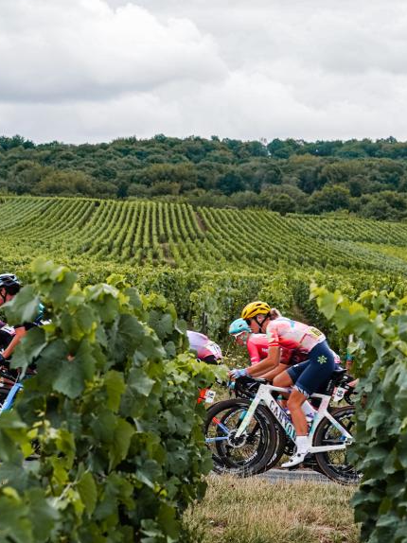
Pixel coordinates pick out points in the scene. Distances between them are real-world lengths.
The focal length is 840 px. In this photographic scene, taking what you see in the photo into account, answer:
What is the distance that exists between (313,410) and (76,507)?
595 centimetres

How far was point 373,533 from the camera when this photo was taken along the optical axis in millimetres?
5038

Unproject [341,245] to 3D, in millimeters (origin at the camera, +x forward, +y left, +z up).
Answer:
(73381, -12090, 2277)

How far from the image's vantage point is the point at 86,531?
3.18 m

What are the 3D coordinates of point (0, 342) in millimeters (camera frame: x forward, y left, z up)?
(9834, 2372, -838)

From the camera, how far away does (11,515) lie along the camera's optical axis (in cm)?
234

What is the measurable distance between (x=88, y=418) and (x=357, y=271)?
150 ft

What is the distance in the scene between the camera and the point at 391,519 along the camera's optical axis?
4250 mm

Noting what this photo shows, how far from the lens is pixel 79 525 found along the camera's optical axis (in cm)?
313

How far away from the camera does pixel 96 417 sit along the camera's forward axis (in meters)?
3.59

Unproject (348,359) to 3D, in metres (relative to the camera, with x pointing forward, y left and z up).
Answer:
(7.82, -1.37, -0.82)

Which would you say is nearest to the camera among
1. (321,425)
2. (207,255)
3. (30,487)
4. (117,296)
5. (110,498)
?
(30,487)

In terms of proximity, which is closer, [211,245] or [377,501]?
[377,501]

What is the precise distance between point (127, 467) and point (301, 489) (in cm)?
401

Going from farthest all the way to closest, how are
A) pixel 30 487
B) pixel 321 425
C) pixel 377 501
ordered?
pixel 321 425 > pixel 377 501 > pixel 30 487

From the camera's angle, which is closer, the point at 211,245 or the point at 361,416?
the point at 361,416

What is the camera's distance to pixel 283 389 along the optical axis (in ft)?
28.7

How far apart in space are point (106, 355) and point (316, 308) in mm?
21575

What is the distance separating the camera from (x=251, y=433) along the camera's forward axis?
8.96 meters

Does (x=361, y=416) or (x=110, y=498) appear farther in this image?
(x=361, y=416)

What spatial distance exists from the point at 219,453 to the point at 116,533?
208 inches

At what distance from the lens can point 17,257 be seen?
3459cm

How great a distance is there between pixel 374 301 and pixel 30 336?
4.03 meters
